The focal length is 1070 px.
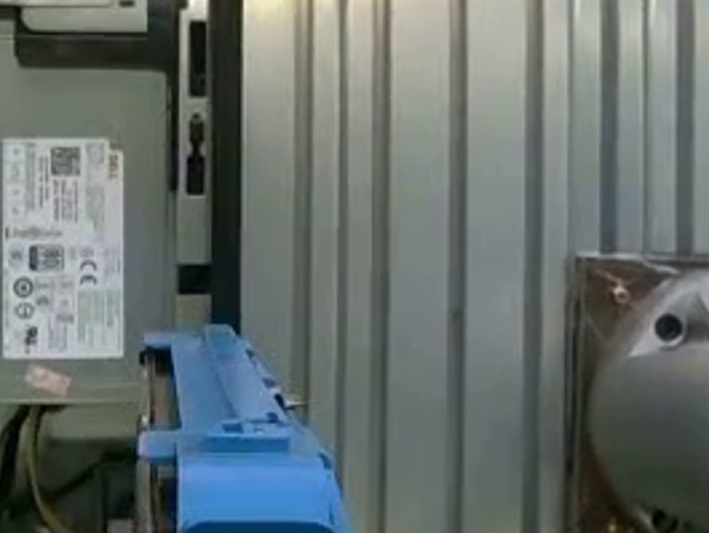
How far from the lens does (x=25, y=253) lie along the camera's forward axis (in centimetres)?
36.1

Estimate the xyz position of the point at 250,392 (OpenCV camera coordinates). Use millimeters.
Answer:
(-16, 19, 165)

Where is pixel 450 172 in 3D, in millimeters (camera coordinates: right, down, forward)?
(48, -49, 559)

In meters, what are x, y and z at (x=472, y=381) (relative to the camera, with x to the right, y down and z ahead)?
(0.058, 0.058, 0.565)

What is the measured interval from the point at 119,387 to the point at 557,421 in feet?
0.912

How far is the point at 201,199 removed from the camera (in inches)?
14.30

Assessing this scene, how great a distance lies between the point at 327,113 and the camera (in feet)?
1.777

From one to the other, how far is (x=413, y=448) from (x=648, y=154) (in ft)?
0.638

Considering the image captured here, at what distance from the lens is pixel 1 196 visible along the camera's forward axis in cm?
35.8

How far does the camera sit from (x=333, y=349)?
1.807ft

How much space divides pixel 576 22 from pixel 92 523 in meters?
0.353

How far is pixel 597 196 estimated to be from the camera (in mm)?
573

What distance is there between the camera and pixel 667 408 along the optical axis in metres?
0.515

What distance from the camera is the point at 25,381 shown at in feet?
1.191

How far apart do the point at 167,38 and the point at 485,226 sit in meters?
0.247

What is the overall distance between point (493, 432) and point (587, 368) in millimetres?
57

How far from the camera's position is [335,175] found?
1.793ft
